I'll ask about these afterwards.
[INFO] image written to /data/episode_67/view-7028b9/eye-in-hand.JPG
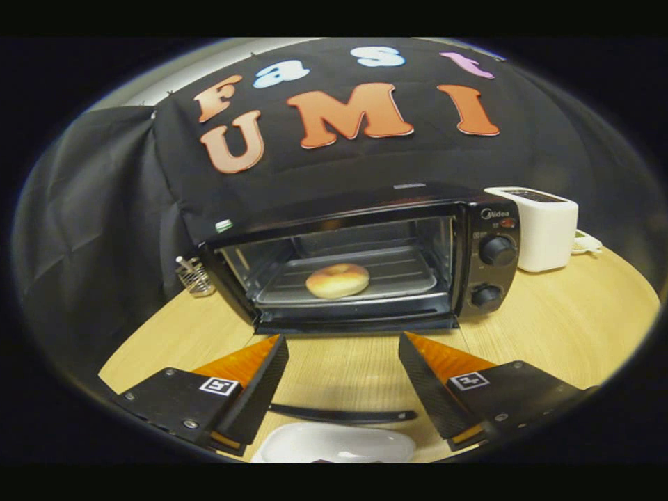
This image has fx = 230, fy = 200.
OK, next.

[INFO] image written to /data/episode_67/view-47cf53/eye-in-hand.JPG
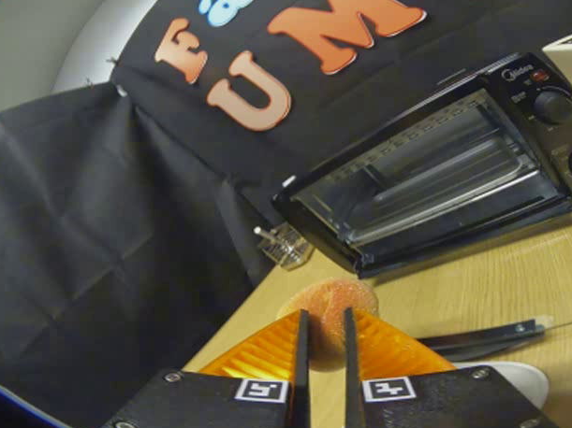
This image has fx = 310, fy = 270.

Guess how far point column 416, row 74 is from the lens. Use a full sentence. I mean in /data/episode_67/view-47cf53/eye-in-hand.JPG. Point column 416, row 74 sits 62.7 centimeters from the camera.
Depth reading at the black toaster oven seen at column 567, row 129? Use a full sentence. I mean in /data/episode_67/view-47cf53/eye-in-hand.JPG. The camera's distance to the black toaster oven seen at column 567, row 129 comes out to 16.3 centimeters.
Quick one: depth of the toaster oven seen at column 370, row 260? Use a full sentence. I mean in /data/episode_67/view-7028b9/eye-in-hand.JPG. The toaster oven seen at column 370, row 260 is at a depth of 35.8 centimeters.
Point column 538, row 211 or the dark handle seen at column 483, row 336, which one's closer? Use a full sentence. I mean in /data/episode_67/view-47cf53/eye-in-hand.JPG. Of the dark handle seen at column 483, row 336 and point column 538, row 211, the shallower in depth is the dark handle seen at column 483, row 336.
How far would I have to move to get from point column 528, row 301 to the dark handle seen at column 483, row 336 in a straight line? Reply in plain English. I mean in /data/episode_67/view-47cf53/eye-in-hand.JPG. Straight-line distance, point column 528, row 301 to the dark handle seen at column 483, row 336: 5.6 centimeters.
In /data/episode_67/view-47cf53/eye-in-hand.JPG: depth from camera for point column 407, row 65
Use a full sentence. Judging by eye, point column 407, row 65 is 62.0 centimeters from the camera.
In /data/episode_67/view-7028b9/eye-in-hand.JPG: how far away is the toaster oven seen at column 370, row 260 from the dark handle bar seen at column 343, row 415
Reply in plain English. Straight-line distance, the dark handle bar seen at column 343, row 415 to the toaster oven seen at column 370, row 260: 25.8 centimeters.
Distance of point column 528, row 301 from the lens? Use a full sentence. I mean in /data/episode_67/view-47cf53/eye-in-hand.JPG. The picture puts point column 528, row 301 at a depth of 18.8 centimeters.
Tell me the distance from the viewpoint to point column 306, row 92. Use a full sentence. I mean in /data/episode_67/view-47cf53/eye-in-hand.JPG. Looking through the camera, point column 306, row 92 is about 80.5 centimeters away.
